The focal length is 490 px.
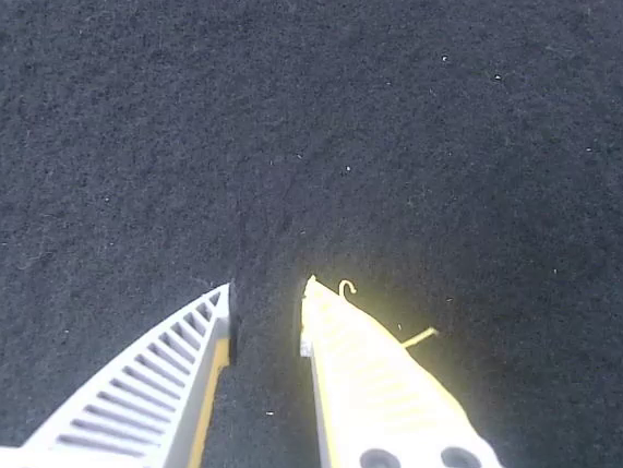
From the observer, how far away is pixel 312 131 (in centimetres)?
19.6

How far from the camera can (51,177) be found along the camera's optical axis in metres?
0.181

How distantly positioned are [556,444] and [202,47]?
0.195 meters

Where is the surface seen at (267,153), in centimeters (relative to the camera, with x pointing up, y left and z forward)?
(3.1, 1.7, 19.1)

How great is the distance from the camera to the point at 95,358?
0.517 ft

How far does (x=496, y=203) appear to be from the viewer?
0.619 ft

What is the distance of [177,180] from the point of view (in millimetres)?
184

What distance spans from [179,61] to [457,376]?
0.532 ft

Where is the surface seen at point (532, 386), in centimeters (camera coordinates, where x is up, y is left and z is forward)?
(-4.9, -7.0, 16.4)

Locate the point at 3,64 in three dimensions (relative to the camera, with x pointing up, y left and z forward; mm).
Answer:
(70, 128, 200)

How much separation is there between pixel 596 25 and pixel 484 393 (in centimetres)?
17.2

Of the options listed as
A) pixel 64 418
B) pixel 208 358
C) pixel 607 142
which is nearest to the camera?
pixel 64 418

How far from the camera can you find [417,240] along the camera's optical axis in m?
0.181

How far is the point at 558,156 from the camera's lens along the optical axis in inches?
7.79

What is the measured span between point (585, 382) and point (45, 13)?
25.5 centimetres

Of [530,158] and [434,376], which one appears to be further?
[530,158]

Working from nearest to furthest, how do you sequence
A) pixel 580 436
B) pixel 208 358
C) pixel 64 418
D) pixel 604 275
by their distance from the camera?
pixel 64 418 < pixel 208 358 < pixel 580 436 < pixel 604 275

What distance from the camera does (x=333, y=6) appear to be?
0.223 meters

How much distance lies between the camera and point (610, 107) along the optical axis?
209mm

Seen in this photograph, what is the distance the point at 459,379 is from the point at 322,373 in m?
0.078

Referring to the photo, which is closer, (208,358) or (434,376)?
(208,358)

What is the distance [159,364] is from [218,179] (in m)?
0.098

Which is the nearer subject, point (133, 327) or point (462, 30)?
point (133, 327)
